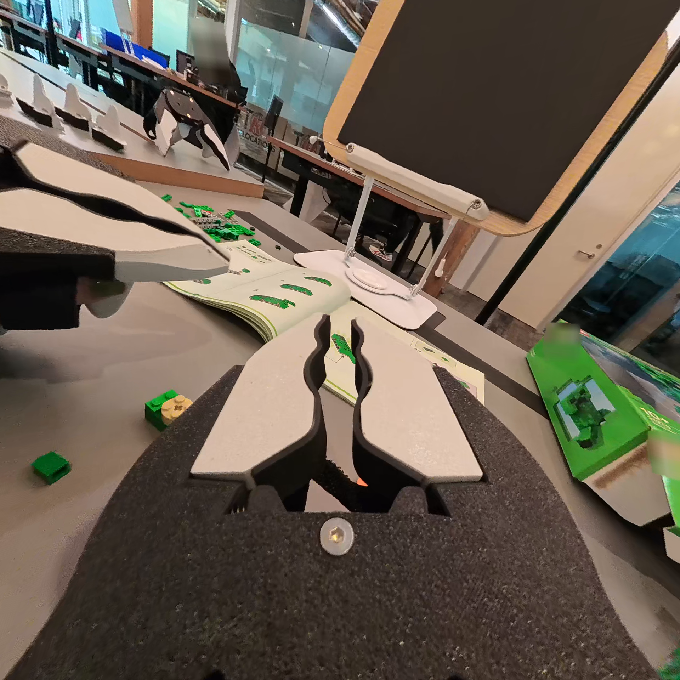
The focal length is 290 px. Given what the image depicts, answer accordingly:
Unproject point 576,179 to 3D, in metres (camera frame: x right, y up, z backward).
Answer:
(0.257, 0.175, -0.310)

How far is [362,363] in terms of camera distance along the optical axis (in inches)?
3.81

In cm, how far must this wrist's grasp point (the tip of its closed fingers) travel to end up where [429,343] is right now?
26.5

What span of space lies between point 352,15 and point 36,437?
5.379m

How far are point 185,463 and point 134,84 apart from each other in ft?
14.381

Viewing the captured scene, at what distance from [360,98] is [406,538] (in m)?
0.514

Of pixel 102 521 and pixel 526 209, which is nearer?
pixel 102 521

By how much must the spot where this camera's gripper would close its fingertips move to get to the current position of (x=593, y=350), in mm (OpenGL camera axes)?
(303, -22, -197)

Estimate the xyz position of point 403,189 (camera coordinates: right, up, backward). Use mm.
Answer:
(86, 202, -384)

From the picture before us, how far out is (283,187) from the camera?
492.7 centimetres

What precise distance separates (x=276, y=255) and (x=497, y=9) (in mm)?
393

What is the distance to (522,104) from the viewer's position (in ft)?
1.069

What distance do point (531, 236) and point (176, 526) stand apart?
12.939 ft

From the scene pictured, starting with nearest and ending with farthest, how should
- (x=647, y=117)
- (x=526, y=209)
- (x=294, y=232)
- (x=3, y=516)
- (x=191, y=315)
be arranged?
1. (x=3, y=516)
2. (x=191, y=315)
3. (x=526, y=209)
4. (x=294, y=232)
5. (x=647, y=117)

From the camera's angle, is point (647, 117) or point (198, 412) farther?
point (647, 117)

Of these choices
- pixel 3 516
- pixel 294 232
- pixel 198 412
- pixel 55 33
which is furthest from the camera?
pixel 55 33

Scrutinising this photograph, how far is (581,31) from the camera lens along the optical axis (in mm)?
303

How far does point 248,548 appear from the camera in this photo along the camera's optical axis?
0.048m

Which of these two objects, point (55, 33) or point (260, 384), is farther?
point (55, 33)

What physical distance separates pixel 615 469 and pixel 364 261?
47.3 cm

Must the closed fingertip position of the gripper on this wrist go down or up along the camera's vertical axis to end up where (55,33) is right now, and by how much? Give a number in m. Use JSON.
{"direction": "up", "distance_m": 3.202}

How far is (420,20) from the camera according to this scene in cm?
36.4

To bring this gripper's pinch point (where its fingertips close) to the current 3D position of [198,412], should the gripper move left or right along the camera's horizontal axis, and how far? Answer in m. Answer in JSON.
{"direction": "left", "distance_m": 0.038}

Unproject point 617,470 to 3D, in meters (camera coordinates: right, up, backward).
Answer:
(0.225, -0.106, -0.231)

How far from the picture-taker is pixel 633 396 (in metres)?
0.255

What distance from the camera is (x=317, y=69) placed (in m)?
3.921

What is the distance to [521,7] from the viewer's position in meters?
0.323
